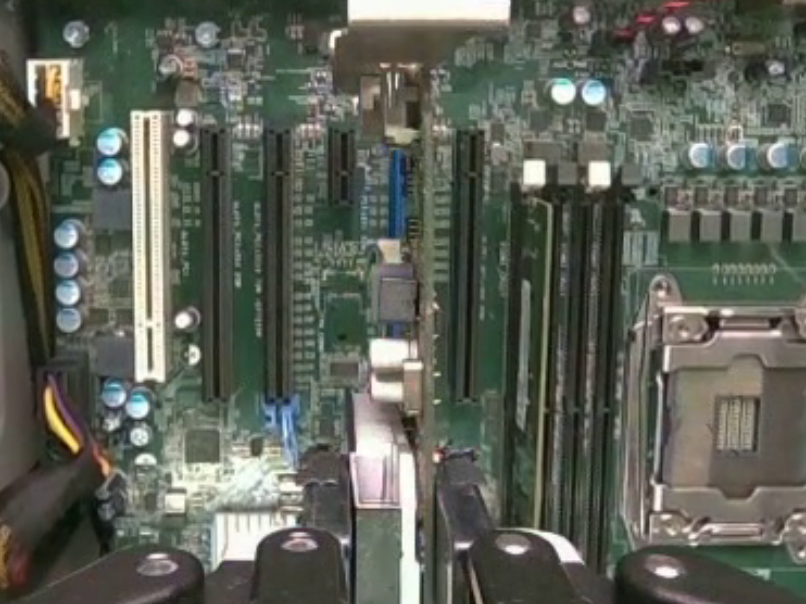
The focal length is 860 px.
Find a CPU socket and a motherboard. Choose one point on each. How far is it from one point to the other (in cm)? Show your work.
CPU socket: pixel (735, 387), depth ~ 28.8 cm
Motherboard: pixel (609, 242), depth ~ 28.1 cm
Offset across the image ~ 6.7 cm
Depth offset = 28.8 - 28.1 = 0.7 cm
Distance = sqrt(offset across the image**2 + depth offset**2) = sqrt(6.7**2 + 0.7**2) = 6.7 cm
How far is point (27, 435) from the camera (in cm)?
27.3
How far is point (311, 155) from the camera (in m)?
0.28
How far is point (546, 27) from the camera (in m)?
0.28
